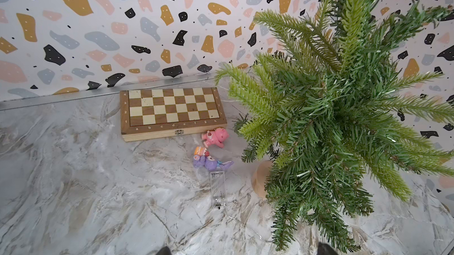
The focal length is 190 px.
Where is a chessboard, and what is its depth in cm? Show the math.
Position in the image: (172, 112)
Endpoints: (170, 88), (174, 135)
Span in pixels = √((174 - 170)² + (135 - 88)²) = 47 px
Real span ≈ 12.3 cm
Depth = focal length · real span / span in pixels = 190 · 12.3 / 47 = 49.7 cm
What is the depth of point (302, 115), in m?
0.22
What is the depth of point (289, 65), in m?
0.23
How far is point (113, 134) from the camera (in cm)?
43.5
